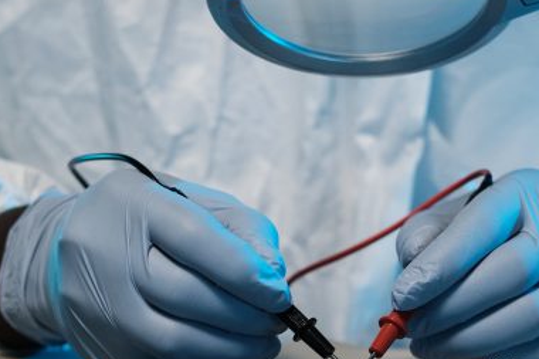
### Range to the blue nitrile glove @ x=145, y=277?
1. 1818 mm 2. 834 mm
2.

